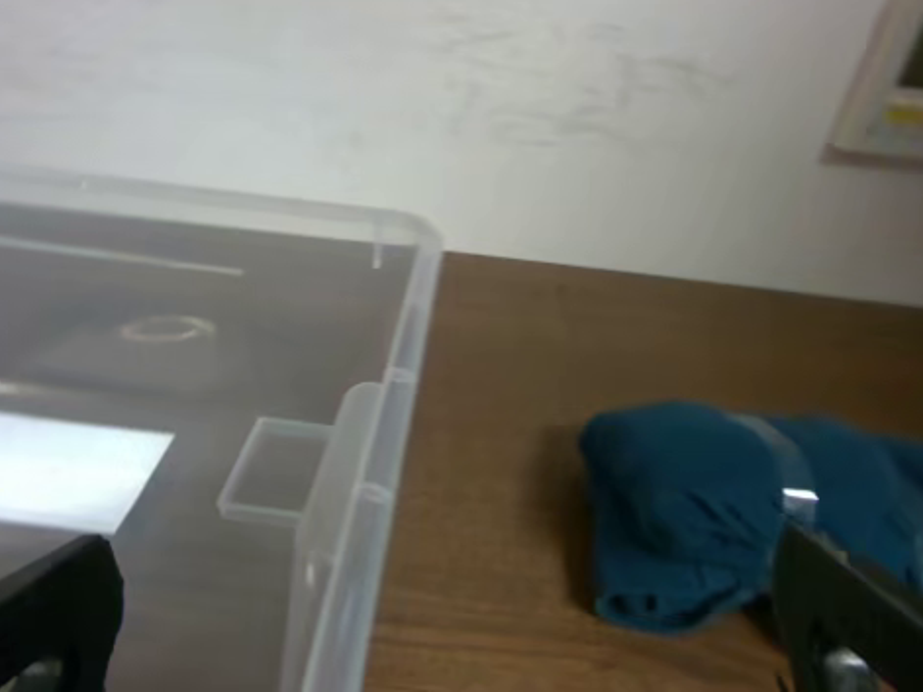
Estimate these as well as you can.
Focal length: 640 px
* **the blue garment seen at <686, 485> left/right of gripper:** Right
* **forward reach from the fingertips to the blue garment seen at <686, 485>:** 14.0 cm
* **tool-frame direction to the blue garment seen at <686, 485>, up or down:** Down
